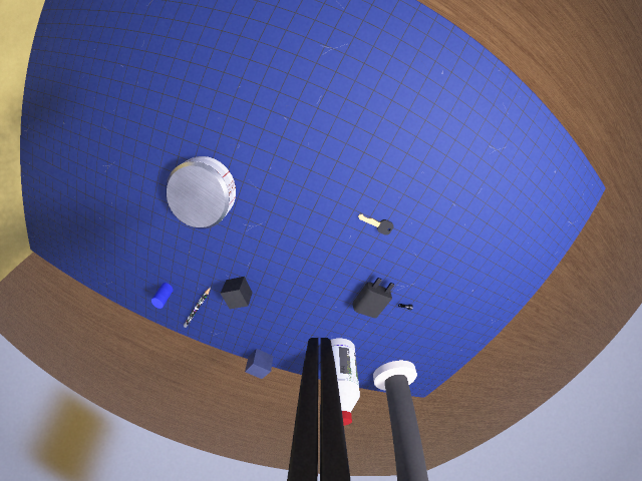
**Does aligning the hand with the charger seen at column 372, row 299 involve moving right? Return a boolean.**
true

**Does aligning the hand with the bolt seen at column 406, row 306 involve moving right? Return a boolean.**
true

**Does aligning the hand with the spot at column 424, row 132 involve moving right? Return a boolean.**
true

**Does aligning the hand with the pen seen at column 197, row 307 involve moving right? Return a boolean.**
false

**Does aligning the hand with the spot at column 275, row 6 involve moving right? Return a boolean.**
false

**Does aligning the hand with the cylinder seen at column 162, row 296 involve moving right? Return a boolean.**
false

